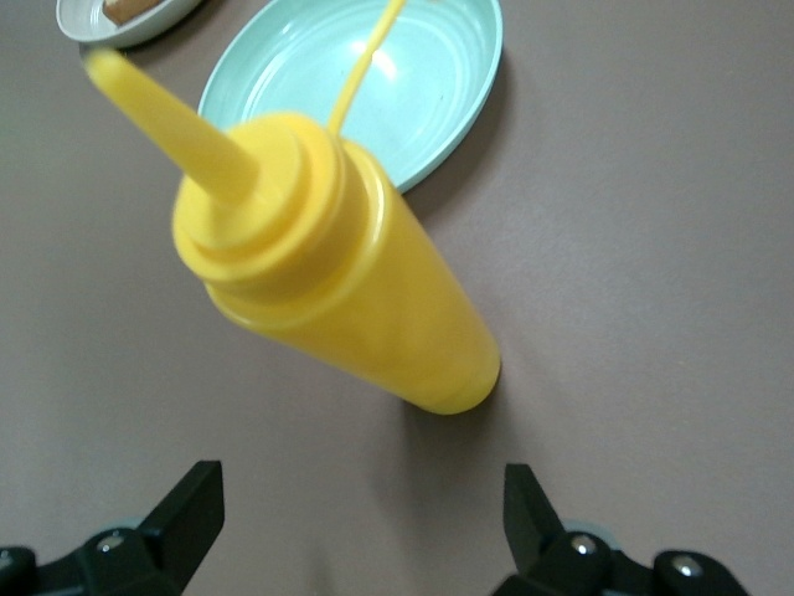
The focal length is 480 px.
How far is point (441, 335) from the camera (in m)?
0.14
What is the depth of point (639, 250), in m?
0.21
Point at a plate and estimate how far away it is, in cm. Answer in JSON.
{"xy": [428, 81], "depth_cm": 28.3}
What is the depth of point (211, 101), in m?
0.32
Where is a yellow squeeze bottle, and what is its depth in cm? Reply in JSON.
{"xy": [302, 241], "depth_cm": 8.4}
